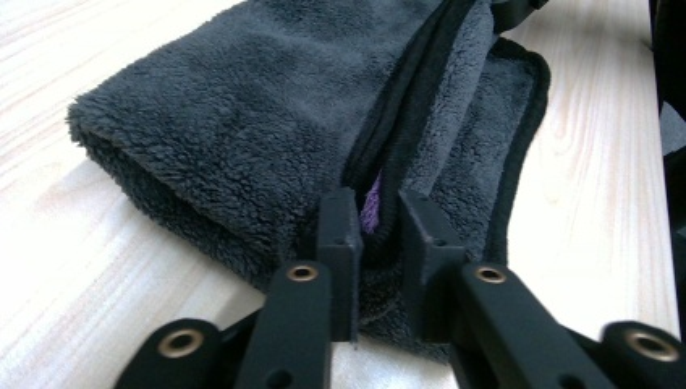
Please estimate how far the surface at [199, 329] lies from the surface at [68, 151]. In millimetres, please.
=> 116 millimetres
Find which of the surface at [453, 336] and the surface at [68, 151] lies farther from the camera.
=> the surface at [68, 151]
I want to know how far the surface at [453, 336] is from the surface at [46, 232]. In millimetres, please.
=> 133 millimetres
I'm trying to tell which is farther from the camera, the surface at [254, 59] or the surface at [199, 329].
=> the surface at [254, 59]
At what distance from the camera does the surface at [503, 239] appear? In millimetres, please.
=> 145 millimetres
What is the true 3D distance from the surface at [347, 104] to the surface at [503, 239]? In millimetres, please.
=> 85 millimetres
Please report the distance between the lens and the surface at [46, 232]. In millimetres, please.
=> 118 millimetres
Depth to the surface at [347, 104], please. In millimetres, please.
=> 142 millimetres
